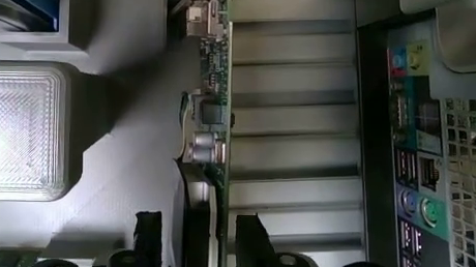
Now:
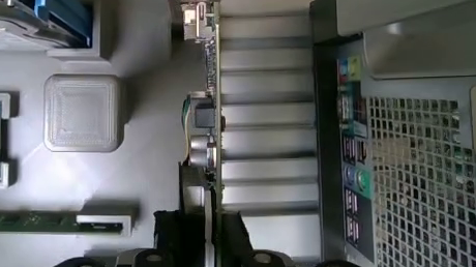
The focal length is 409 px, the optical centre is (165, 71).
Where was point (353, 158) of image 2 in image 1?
[414, 181]
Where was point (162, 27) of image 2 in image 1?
[157, 8]
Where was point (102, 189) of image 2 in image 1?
[76, 219]
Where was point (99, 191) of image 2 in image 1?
[72, 222]
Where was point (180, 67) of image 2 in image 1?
[179, 59]
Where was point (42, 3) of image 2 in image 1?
out of view
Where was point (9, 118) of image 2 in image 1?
out of view
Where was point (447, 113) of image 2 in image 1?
out of view
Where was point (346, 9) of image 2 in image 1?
out of view
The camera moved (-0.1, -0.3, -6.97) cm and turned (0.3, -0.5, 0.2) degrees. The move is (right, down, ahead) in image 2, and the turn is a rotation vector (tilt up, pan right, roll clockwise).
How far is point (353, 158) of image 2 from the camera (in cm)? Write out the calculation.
Same point in image 1: (414, 181)
Lens distortion: small
Corrected for the turn = (414, 181) rotated by (-0.3, 0.5, -0.2) degrees = (420, 183)
Disparity in x = 420 - 353 = 67 px
Pixels from centre = 420 - 165 = 255 px
Depth = (focal length * move right - pixels from centre * move ahead) / disparity = (409 * (-0.1) - 255 * (-6.97)) / 67 = (-40.9 - (-1777.35)) / 67 = 1736.45 / 67 = 25.9 cm
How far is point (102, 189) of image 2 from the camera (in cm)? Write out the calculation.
Same point in image 1: (76, 219)
Lens distortion: small
Corrected for the turn = (76, 219) rotated by (-0.3, 0.5, -0.2) degrees = (80, 221)
Disparity in y = 221 - 189 = 32 px
Pixels from centre = 221 - 71 = 150 px
Depth = (focal length * move down - pixels from centre * move ahead) / disparity = (409 * (-0.3) - 150 * (-6.97)) / 32 = (-122.7 - (-1045.5)) / 32 = 922.8 / 32 = 28.8 cm
